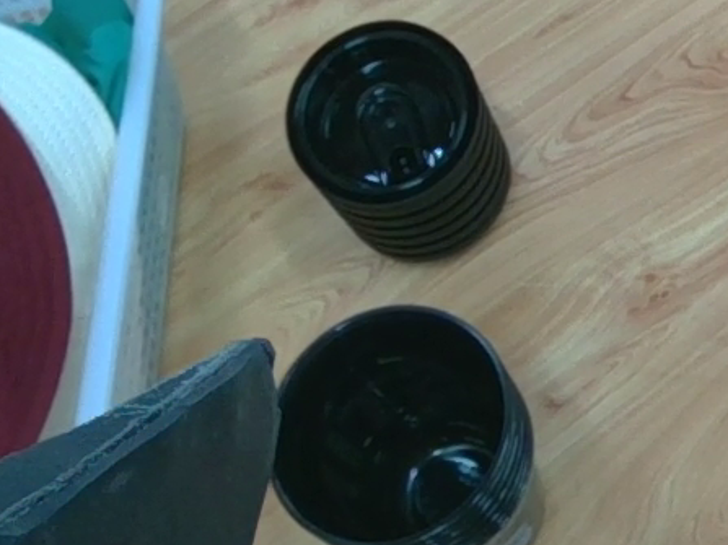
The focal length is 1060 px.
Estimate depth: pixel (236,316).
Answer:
Around 57.6 centimeters
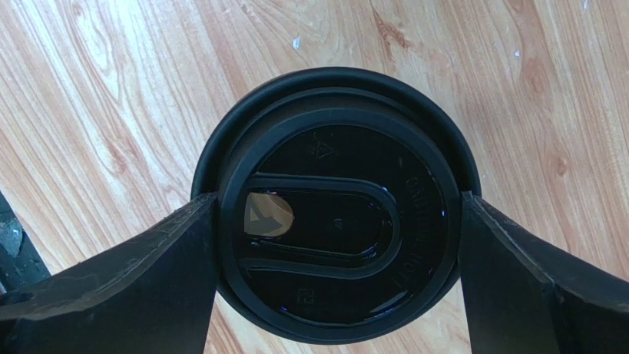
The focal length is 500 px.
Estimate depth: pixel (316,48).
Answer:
Around 23.2 centimeters
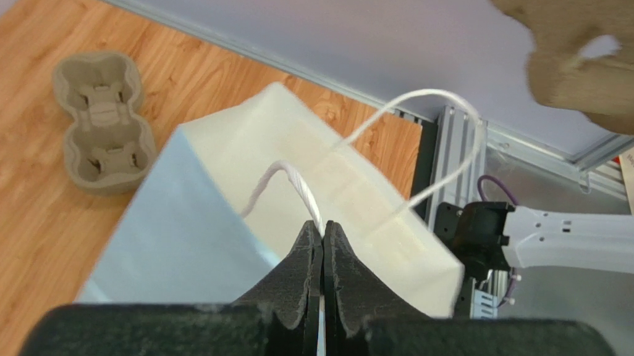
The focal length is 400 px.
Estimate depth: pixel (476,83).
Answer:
Around 70.6 centimeters
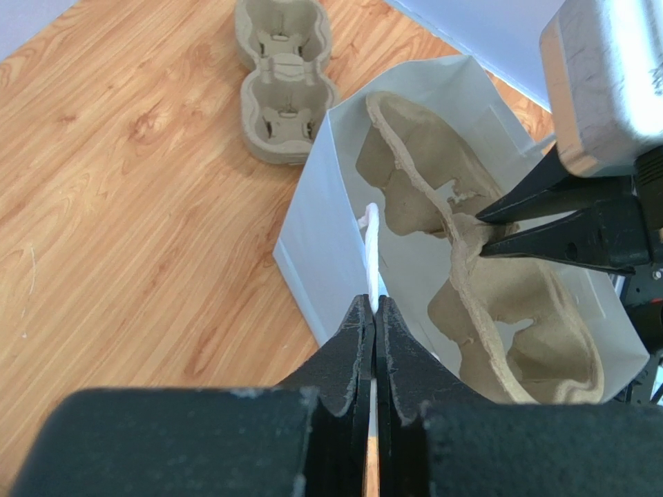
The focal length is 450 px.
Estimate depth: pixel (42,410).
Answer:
Around 41.0 centimeters
